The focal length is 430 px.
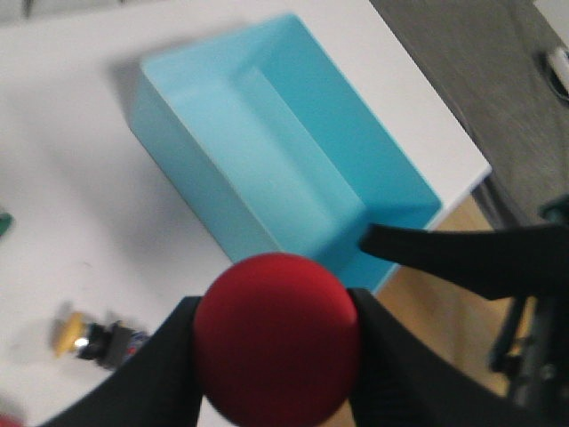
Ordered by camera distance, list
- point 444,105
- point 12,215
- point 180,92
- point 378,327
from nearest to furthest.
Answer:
point 378,327
point 12,215
point 180,92
point 444,105

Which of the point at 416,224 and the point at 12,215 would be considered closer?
the point at 12,215

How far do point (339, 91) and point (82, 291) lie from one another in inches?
14.59

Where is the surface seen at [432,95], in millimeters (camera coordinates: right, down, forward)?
(273, -181, 810)

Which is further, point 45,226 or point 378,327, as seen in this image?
point 45,226

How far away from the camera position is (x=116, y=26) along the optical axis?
0.514 meters

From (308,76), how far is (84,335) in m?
0.398

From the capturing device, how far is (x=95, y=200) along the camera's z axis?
430 millimetres

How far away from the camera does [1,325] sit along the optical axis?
354 millimetres

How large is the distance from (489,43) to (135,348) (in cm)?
100.2

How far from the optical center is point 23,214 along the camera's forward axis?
393 mm

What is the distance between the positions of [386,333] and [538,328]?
11.9 centimetres

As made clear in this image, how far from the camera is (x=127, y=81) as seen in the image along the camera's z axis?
0.496m

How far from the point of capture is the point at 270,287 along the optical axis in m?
0.089

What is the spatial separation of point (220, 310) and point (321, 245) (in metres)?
0.466

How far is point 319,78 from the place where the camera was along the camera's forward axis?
566mm

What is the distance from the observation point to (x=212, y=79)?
542 mm

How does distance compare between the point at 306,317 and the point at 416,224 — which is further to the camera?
the point at 416,224

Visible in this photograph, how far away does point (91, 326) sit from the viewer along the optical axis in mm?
361

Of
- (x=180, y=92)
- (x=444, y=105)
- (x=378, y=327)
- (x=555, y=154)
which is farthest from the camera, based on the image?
(x=555, y=154)

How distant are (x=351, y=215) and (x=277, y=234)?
0.121 meters

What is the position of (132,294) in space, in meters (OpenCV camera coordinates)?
(-0.144, 0.096, 0.416)

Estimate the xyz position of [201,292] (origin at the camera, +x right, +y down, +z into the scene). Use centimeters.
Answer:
(-8.6, 10.2, 45.1)
